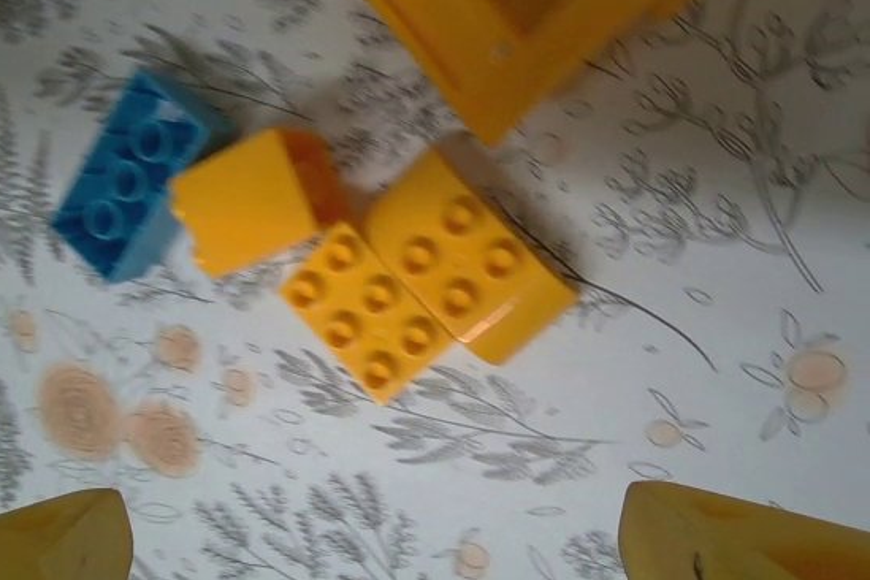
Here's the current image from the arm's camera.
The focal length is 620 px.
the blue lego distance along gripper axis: 12.3 centimeters
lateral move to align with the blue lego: 7.6 centimeters left
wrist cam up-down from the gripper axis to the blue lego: 1.3 centimeters up
